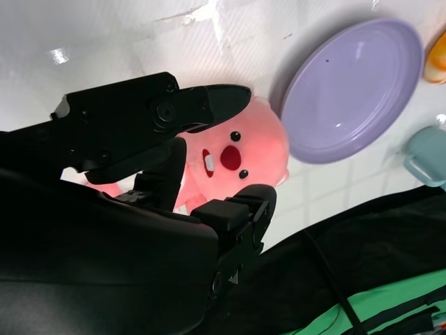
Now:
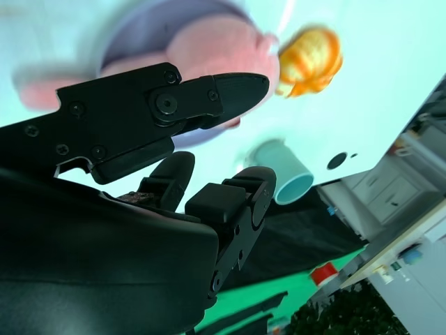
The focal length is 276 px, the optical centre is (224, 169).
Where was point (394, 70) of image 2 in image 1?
out of view
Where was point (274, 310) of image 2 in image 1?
[440, 303]
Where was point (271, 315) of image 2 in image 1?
[436, 309]
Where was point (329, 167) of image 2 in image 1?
out of view
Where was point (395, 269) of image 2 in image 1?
out of view
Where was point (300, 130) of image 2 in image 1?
out of view
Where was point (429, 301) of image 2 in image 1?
out of view
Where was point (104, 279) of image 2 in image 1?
on the gripper
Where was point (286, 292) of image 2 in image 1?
out of view
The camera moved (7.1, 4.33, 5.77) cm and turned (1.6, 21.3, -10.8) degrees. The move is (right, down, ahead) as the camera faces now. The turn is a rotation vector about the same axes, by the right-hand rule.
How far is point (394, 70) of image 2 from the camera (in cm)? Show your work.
Same point in image 1: out of view, so can't triangulate
Depth ≈ 51.4 cm
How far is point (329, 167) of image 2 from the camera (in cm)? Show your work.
Same point in image 1: out of view, so can't triangulate
Depth ≈ 67.8 cm
